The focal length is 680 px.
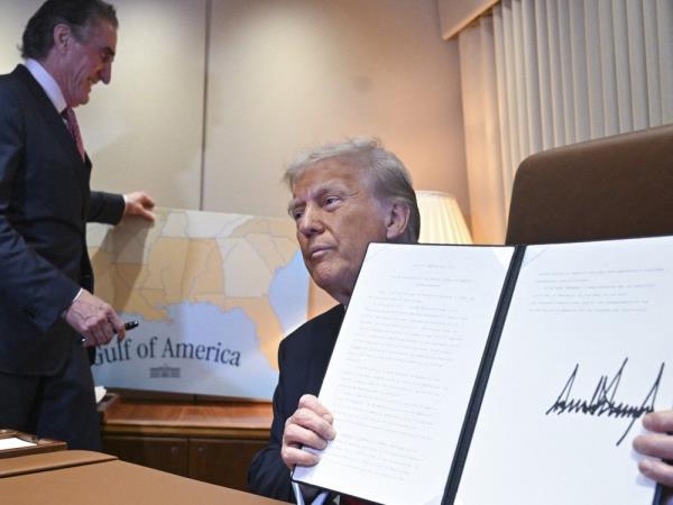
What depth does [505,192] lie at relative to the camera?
103 inches

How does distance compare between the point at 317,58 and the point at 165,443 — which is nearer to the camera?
the point at 165,443

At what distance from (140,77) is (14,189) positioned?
1.05 meters

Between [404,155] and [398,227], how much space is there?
1.56m

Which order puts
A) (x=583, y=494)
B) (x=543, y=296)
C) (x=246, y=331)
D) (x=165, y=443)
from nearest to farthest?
(x=583, y=494), (x=543, y=296), (x=165, y=443), (x=246, y=331)

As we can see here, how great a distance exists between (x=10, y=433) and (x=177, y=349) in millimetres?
1305

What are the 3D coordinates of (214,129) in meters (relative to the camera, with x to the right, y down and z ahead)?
(-0.48, -0.48, 2.67)

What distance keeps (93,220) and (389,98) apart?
1.31 metres

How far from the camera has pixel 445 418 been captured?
0.70 metres

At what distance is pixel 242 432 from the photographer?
2020 mm

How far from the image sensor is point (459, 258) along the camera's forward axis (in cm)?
79

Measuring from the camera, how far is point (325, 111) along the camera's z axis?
2.79 meters

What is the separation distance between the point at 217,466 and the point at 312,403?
51.8 inches

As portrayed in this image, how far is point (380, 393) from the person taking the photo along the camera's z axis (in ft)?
2.50

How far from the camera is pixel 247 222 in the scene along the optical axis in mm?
2490

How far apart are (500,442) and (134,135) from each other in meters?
2.23

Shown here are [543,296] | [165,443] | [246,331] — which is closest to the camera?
[543,296]

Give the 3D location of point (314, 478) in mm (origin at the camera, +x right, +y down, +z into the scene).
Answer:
(-24, 252, 755)

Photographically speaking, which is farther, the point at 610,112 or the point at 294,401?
the point at 610,112

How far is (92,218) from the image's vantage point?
2.27 m

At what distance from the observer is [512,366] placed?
685 mm

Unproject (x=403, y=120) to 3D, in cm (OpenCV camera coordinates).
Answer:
(28, -56, 287)

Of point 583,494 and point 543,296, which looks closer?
point 583,494
